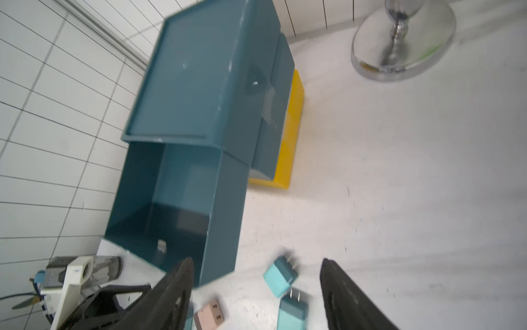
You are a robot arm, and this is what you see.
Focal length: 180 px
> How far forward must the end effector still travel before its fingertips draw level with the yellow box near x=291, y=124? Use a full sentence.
The forward offset of the yellow box near x=291, y=124 from the gripper's fingertips along the gripper's axis is 277 mm.
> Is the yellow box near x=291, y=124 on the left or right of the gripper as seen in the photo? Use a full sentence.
The yellow box near x=291, y=124 lies to the gripper's right.
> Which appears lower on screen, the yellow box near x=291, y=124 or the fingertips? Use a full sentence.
In the picture, the fingertips appear lower than the yellow box near x=291, y=124.
